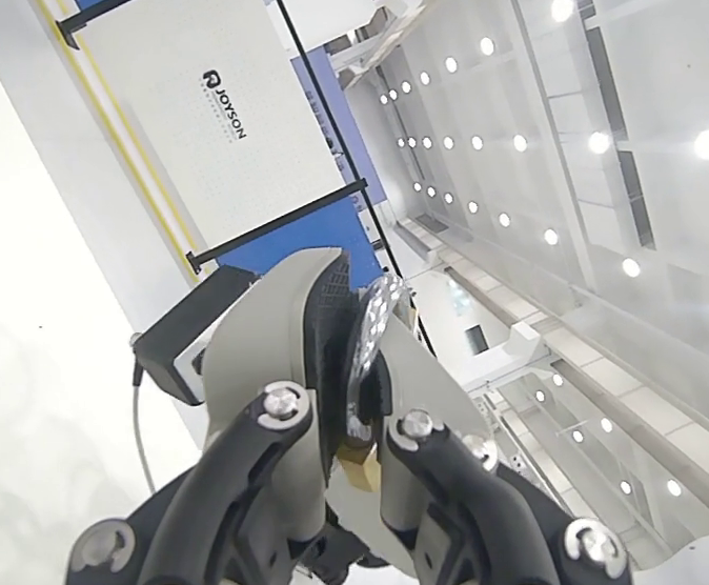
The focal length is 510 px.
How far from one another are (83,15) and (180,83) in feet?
1.840

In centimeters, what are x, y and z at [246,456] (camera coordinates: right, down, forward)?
(-1.8, 2.7, 8.4)

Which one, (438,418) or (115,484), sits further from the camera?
(115,484)

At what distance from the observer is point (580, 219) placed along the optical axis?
601.5 cm

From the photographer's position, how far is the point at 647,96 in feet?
14.555

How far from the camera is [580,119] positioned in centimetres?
535.7

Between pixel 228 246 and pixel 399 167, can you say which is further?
pixel 399 167

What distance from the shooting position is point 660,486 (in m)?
5.501

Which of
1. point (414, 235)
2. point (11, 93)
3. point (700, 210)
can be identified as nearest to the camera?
point (11, 93)

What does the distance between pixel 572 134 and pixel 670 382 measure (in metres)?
3.027

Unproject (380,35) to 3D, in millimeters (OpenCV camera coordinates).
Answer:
(379, -3767, 7364)

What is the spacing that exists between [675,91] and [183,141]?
4.013m

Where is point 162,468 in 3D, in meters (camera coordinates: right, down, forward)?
(-0.203, 0.186, 0.527)

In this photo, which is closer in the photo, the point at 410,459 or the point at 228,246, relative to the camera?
the point at 410,459

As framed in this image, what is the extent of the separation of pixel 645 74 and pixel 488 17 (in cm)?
234.1

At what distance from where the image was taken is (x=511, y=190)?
712.7 centimetres

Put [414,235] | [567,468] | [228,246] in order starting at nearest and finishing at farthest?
[228,246], [567,468], [414,235]

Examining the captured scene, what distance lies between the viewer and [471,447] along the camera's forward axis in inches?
3.65

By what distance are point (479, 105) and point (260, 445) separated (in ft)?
24.832

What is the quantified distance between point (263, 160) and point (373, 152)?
5.732 meters

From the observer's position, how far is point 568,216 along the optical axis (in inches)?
242.56

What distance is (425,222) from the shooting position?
8.624 metres

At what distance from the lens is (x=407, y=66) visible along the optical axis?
8.023 metres
